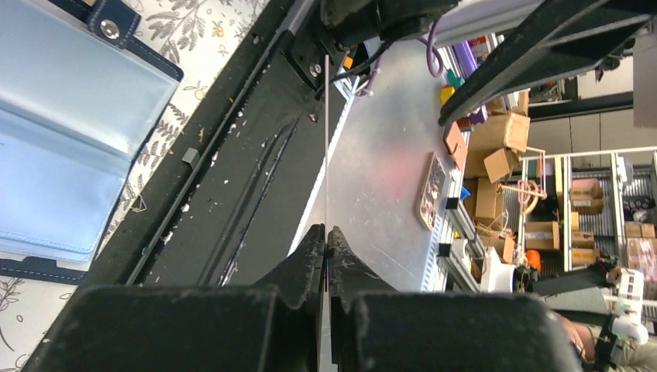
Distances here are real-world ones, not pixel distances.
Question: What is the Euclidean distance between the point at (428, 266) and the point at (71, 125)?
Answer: 59.3 cm

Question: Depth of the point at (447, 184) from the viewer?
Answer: 72.6 cm

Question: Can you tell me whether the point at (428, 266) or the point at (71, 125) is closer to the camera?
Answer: the point at (71, 125)

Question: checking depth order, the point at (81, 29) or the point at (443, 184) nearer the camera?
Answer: the point at (81, 29)

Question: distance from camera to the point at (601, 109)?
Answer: 385.3 cm

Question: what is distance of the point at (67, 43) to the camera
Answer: 17.1 cm

